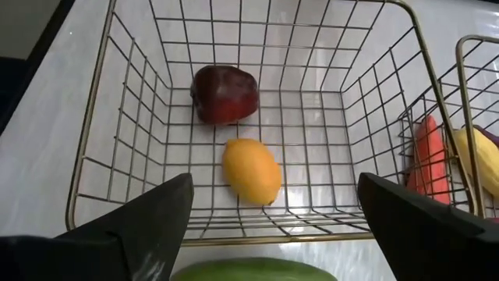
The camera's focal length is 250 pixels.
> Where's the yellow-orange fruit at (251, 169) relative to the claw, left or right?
left
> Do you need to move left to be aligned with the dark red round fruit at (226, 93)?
yes
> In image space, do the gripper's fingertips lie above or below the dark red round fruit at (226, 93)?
below
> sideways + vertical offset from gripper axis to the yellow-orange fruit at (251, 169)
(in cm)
left by 1 cm and down by 6 cm
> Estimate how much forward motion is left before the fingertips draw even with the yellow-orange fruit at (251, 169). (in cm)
14 cm
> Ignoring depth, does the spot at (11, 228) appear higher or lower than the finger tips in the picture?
lower
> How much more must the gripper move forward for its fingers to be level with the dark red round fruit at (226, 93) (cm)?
18 cm
